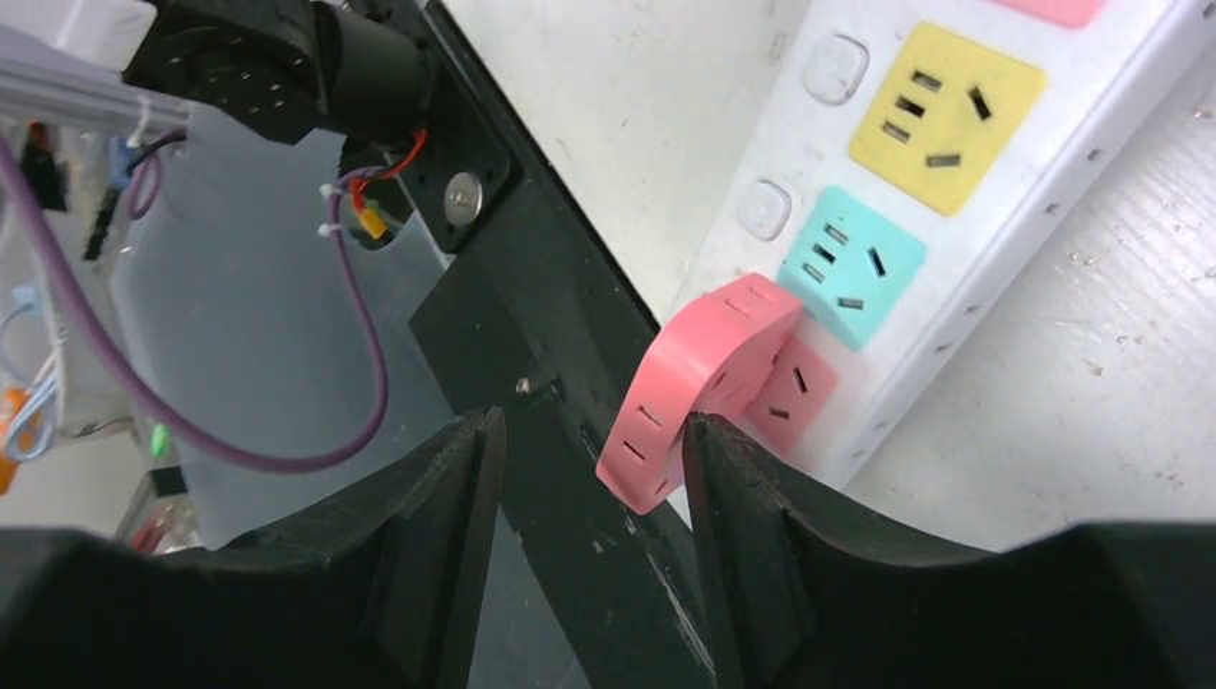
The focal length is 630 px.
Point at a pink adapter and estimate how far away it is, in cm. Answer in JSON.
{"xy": [707, 362], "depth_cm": 15.0}
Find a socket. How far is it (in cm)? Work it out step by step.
Location: (960, 92)
Endpoints: (886, 78), (1001, 149)
Span in pixels = sqrt((1001 - 886)^2 + (149 - 78)^2) = 135 px
Real span: about 3.3 cm
Depth = focal length * real span / span in pixels = 630 * 3.3 / 135 = 15.4 cm
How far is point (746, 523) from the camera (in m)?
0.092
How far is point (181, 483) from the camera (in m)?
0.610
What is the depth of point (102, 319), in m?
0.759
